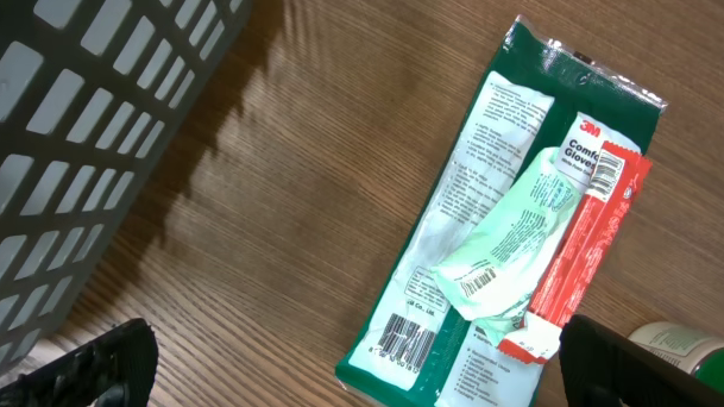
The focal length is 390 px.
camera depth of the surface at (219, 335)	27.9 cm
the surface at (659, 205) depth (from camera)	30.0 cm
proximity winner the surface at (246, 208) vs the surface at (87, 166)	The surface at (87, 166)
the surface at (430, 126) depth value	29.5 cm
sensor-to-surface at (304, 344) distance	28.2 cm
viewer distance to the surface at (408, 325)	27.1 cm
